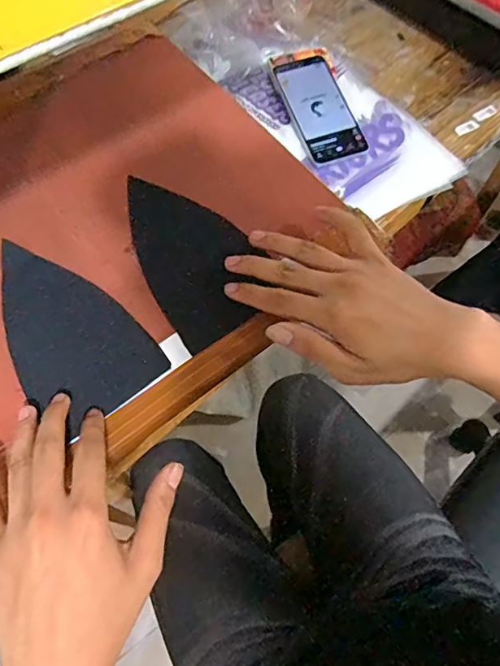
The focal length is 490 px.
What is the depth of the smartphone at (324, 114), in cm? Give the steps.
Edge pixels: (292, 53), (341, 158)
Real span across the line of sight ≈ 15.3 cm
Span in the image = √((341 − 292)² + (158 − 53)²) = 116 px
Distance from the camera = focal length × real span ÷ span in the image = 490 × 15.3 ÷ 116 = 64.6 cm
